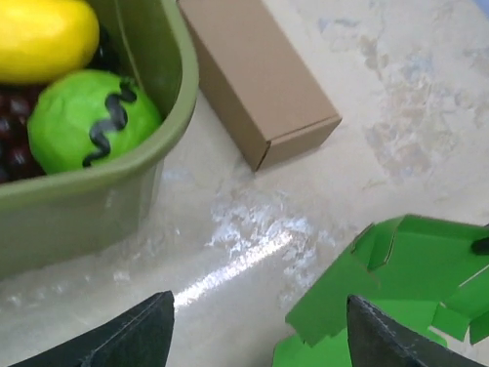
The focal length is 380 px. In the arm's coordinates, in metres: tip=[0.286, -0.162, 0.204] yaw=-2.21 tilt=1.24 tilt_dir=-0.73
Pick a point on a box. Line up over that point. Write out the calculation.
Box: pixel (271, 106)
Where the gripper would land: (204, 349)
Offset right in the picture ≈ 0.041 m
Offset up in the picture ≈ 0.217 m
Picture right, in the arm's axes = (cos(yaw), sin(yaw)) = (cos(-2.21), sin(-2.21)) = (-0.597, -0.803)
Picture up, in the arm's axes = (-sin(yaw), cos(yaw)) = (0.803, -0.597)
Move = offset right · picture right + offset up · picture up = 0.041 · (-0.597, -0.803) + 0.217 · (0.803, -0.597) = (0.150, -0.162) m
Goal = tip + move = (0.286, -0.162) + (0.150, -0.162) = (0.436, -0.324) m
Length of the move = √(0.150² + (-0.162)²) = 0.221 m
Already lined up (within 0.02 m)? 0.221 ≥ 0.02, so no
